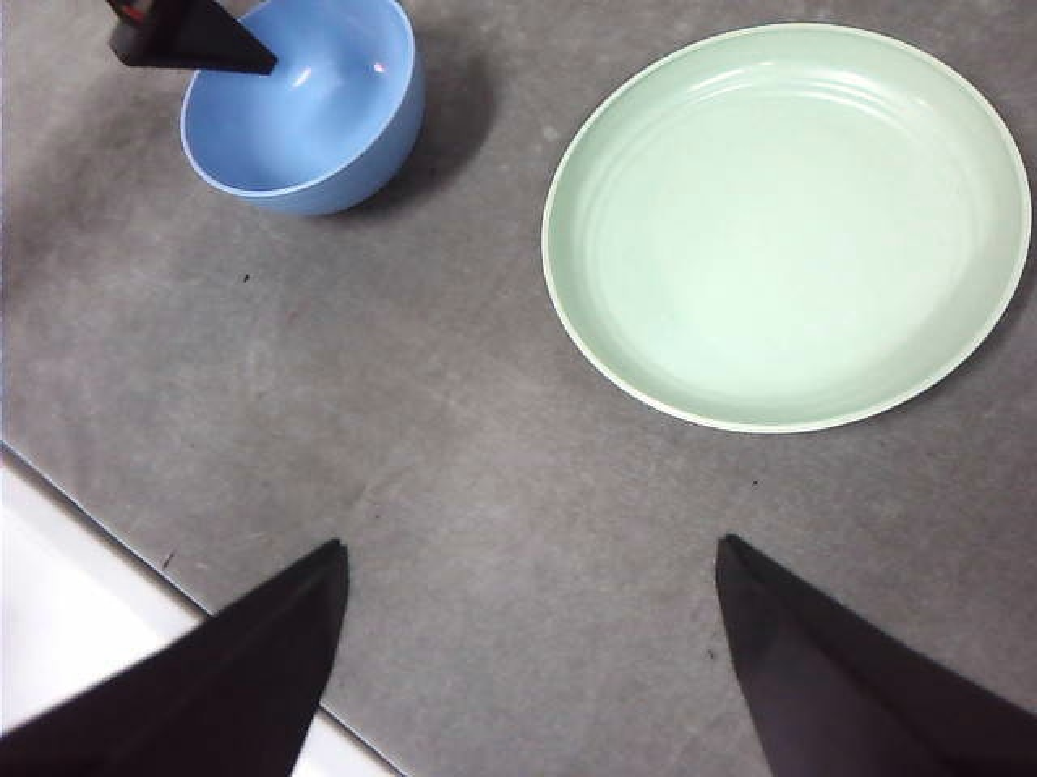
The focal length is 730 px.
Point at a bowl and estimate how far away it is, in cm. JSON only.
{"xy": [308, 122], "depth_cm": 43.2}
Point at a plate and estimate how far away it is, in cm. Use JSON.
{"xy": [786, 219], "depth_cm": 33.8}
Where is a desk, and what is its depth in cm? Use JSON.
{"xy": [486, 454], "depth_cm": 34.4}
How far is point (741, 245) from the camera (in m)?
0.340
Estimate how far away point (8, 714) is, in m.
0.364
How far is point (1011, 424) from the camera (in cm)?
29.0
